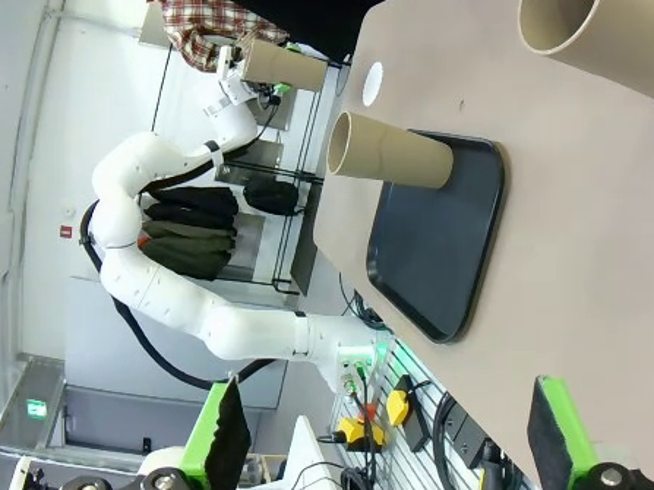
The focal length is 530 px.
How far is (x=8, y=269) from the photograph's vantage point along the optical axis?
3.847 metres

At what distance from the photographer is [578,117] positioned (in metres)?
0.478

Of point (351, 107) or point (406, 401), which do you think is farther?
point (351, 107)

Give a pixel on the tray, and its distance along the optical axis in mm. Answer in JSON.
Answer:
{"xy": [439, 249], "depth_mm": 710}

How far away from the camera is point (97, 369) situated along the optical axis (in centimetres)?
424.4

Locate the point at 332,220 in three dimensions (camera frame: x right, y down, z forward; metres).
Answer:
(0.013, -0.056, 1.184)

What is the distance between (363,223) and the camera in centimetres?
100.9

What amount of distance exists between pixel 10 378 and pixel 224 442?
5.011 metres

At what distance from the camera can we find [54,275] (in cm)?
432.8

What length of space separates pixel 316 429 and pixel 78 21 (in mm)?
3799

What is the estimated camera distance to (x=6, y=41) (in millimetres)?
3039

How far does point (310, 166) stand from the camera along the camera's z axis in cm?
457.6

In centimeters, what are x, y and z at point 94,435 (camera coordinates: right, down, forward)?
(-244.4, 194.1, 489.3)

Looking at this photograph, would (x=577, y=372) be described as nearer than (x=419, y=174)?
Yes

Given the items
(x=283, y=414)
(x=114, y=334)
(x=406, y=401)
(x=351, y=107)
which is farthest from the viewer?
(x=283, y=414)

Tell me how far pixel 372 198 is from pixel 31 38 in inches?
147.95

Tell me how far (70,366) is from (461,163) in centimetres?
442.0

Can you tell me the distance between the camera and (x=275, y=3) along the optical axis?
1.852 metres
